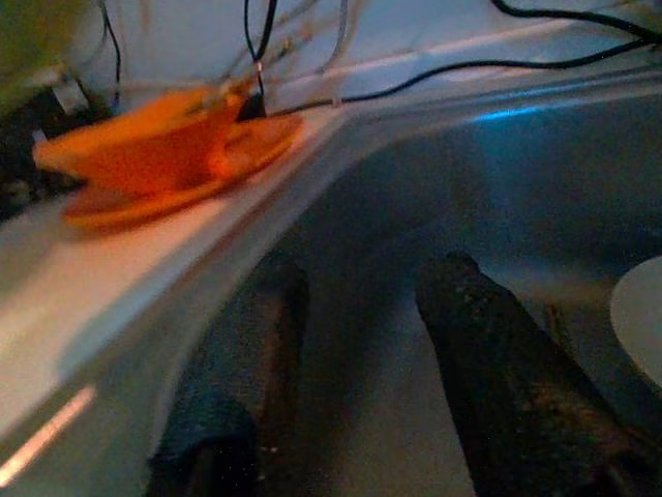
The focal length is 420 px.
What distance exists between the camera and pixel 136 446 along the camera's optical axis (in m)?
0.135

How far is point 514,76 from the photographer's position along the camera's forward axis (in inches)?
14.13

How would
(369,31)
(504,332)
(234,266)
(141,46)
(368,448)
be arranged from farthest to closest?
(141,46)
(369,31)
(368,448)
(234,266)
(504,332)

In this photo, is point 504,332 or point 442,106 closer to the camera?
point 504,332

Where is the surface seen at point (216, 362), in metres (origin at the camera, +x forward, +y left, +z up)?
(0.062, 0.017, -0.018)

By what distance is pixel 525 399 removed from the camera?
58 millimetres

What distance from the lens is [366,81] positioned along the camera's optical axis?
0.426 m

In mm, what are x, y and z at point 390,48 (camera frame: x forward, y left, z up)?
(408, -60, 193)

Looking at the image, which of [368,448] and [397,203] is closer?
[368,448]

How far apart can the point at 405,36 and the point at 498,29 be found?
0.274ft

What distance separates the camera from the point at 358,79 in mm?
429

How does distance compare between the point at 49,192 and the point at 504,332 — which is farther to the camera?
the point at 49,192

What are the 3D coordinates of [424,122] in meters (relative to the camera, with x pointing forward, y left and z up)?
(0.336, -0.077, 0.098)

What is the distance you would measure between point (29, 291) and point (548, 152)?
366mm

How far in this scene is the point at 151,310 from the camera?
0.199 metres

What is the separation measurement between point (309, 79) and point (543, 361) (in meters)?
0.445

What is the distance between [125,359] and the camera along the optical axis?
0.172 m

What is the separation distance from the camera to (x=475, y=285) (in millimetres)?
81

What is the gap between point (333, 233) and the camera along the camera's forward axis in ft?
0.933

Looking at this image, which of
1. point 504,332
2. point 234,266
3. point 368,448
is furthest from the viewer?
point 368,448

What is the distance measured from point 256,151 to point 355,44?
0.166 m

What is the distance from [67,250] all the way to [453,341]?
1.032 feet

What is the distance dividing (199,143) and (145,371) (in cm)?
20.8
